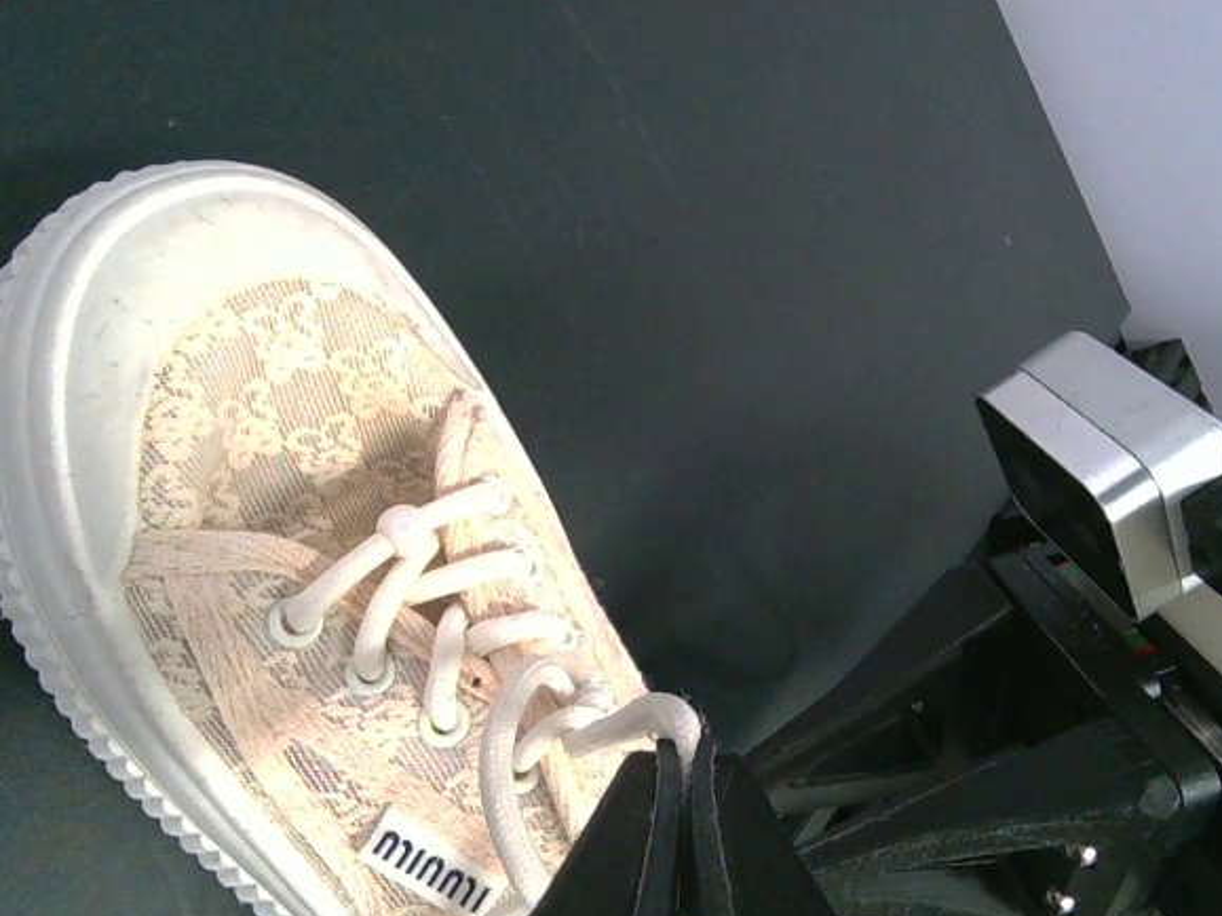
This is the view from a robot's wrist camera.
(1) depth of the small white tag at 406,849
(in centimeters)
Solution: 14.2
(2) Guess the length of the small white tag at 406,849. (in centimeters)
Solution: 2.4
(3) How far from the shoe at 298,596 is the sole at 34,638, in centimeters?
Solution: 4.9
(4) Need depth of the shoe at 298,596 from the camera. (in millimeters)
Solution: 144
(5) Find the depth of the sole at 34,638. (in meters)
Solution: 0.146
